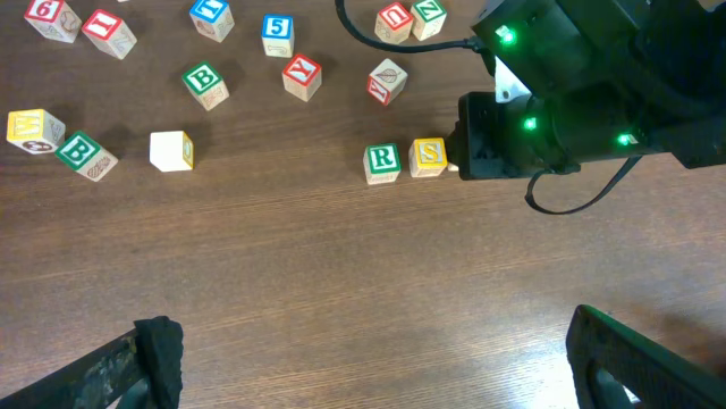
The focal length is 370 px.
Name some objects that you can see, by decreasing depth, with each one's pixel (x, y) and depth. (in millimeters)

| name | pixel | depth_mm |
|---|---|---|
| wooden alphabet block | [394, 25] | 404 |
| wooden alphabet block | [278, 38] | 385 |
| wooden alphabet block | [388, 78] | 383 |
| wooden alphabet block | [302, 77] | 375 |
| wooden alphabet block | [108, 32] | 368 |
| wooden alphabet block | [202, 81] | 364 |
| wooden alphabet block | [428, 157] | 364 |
| wooden alphabet block | [381, 163] | 359 |
| wooden alphabet block | [169, 151] | 342 |
| wooden alphabet block | [36, 131] | 334 |
| wooden alphabet block | [84, 156] | 332 |

